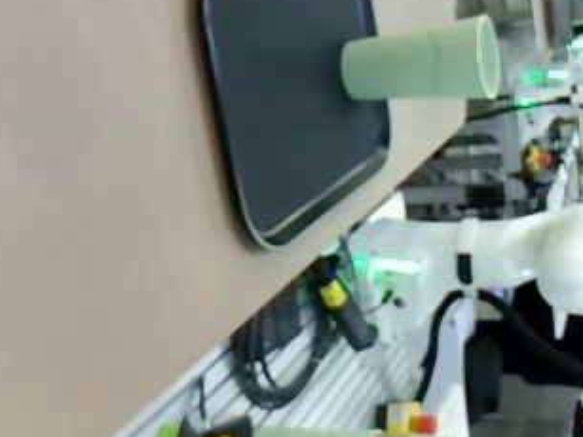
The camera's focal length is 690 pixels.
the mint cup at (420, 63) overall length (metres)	0.17
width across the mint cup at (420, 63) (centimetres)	7
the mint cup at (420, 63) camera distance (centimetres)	70
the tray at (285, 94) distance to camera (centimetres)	64
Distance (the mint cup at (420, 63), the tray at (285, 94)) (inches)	6
